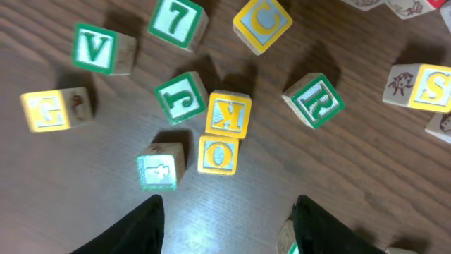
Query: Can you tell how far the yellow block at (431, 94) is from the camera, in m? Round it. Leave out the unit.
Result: 0.16
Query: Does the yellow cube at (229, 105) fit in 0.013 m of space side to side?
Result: Nope
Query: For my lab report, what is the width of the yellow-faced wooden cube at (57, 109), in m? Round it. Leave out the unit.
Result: 0.03
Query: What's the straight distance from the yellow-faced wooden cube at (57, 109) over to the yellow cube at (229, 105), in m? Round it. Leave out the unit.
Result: 0.13
